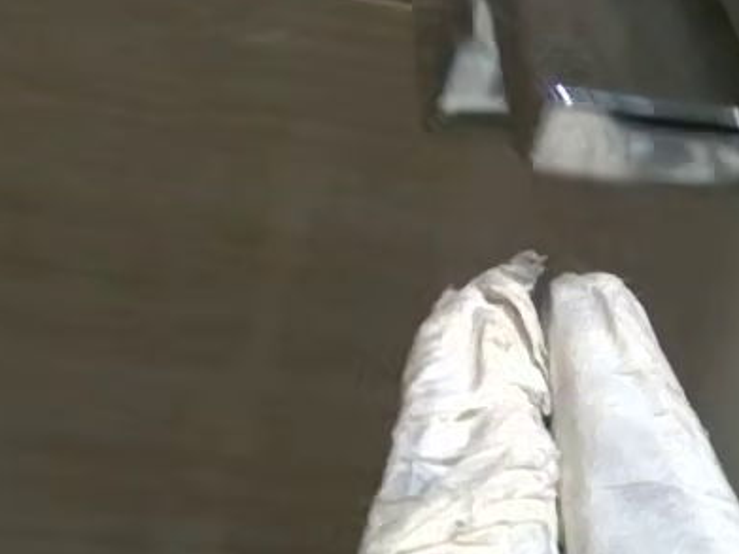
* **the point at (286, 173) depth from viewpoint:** 42.7 centimetres.
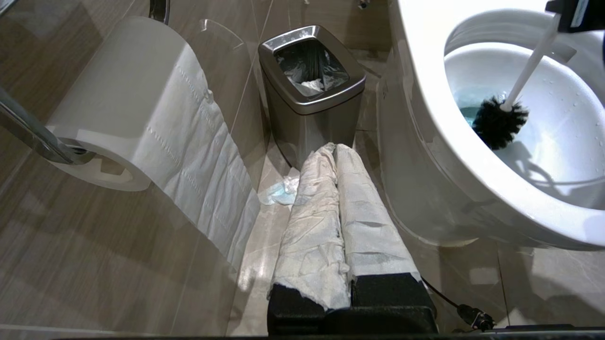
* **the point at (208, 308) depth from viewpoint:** 57.1 centimetres.
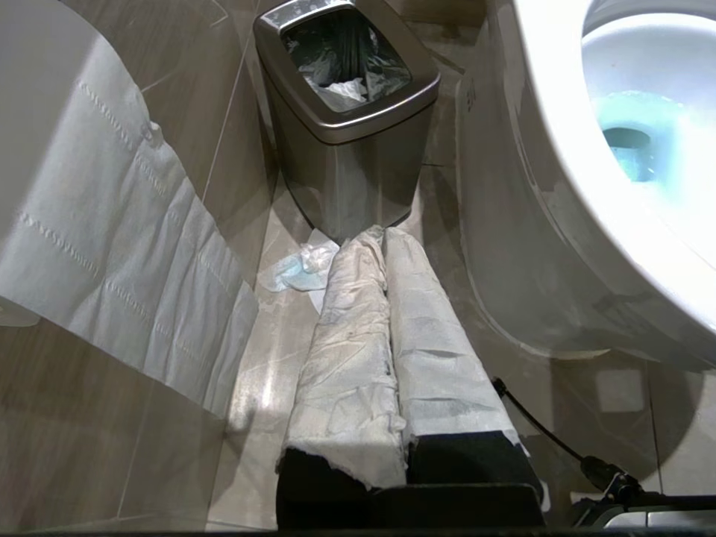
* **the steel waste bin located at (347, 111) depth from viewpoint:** 56.7 centimetres.
